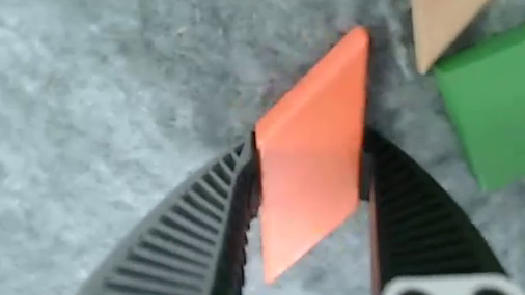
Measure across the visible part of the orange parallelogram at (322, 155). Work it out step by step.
Real span: about 2.4 cm
Edge pixels: (258, 151), (360, 158)
Span in the image = sqrt((360 - 258)^2 + (158 - 151)^2) = 102 px
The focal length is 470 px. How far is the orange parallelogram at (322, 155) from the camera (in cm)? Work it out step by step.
Depth = focal length * real span / span in the image = 470 * 2.4 / 102 = 11.1 cm
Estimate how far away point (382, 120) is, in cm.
11.9
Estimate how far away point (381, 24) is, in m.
0.106
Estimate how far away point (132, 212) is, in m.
0.121
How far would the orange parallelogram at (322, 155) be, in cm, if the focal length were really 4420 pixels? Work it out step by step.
Depth = focal length * real span / span in the image = 4420 * 2.4 / 102 = 104.0 cm
